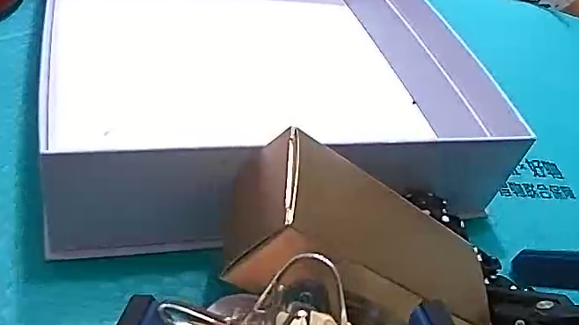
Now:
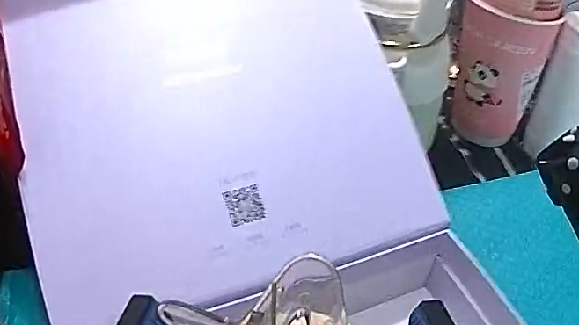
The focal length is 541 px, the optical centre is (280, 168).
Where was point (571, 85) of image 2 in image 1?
out of view
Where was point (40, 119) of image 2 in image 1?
out of view
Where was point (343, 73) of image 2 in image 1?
out of view
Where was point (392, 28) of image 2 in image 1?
out of view
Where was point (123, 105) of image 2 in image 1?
out of view
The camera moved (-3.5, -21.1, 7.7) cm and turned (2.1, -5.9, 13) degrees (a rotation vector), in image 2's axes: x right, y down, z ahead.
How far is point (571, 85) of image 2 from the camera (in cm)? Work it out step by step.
Same point in image 1: out of view, so can't triangulate
Depth by eye ≈ 39.2 cm
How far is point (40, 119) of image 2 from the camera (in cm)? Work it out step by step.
Same point in image 1: out of view, so can't triangulate
Depth by eye ≈ 26.9 cm
